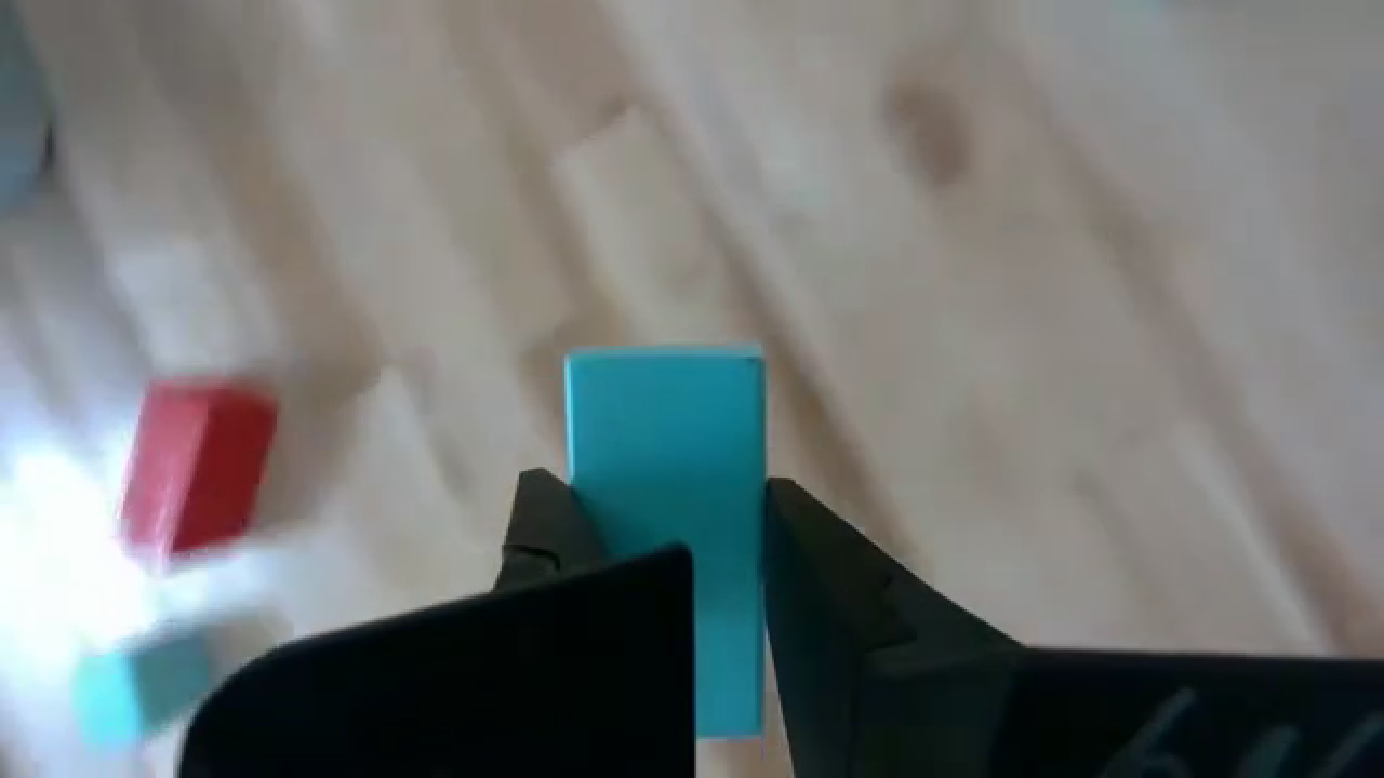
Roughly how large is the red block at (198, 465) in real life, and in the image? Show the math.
Real size ~ 6.2 cm
Edges: (181, 554), (215, 383)
Size in pixels = sqrt((215 - 181)**2 + (554 - 383)**2) = 174 px
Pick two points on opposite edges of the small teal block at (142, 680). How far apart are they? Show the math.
Real size ~ 3.3 cm
Edges: (132, 644), (156, 732)
Size in pixels = sqrt((156 - 132)**2 + (732 - 644)**2) = 91 px
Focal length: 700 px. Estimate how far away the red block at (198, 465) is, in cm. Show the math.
Depth = focal length * real size / size in pixels = 700 * 6.2 / 174 = 24.9 cm
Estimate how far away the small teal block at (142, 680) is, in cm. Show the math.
Depth = focal length * real size / size in pixels = 700 * 3.3 / 91 = 25.4 cm
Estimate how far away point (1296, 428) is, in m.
0.187
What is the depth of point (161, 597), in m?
0.275
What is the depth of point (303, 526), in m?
0.258
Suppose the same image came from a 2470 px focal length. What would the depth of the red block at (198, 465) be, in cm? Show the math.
Depth = focal length * real size / size in pixels = 2470 * 6.2 / 174 = 88.0 cm
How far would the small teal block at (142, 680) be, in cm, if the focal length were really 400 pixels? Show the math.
Depth = focal length * real size / size in pixels = 400 * 3.3 / 91 = 14.5 cm
